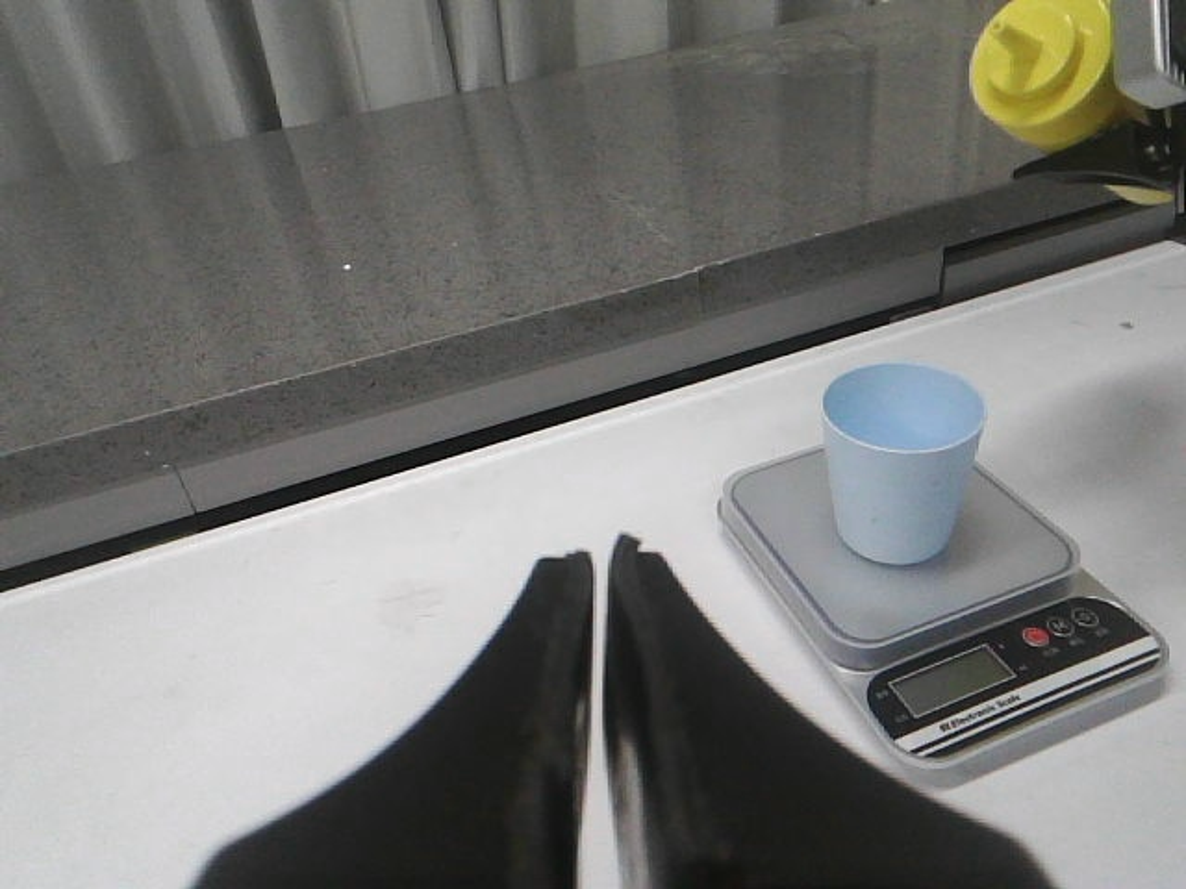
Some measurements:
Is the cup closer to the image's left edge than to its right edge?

no

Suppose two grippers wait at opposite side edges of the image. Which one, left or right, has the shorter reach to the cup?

right

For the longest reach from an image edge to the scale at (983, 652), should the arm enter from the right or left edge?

left

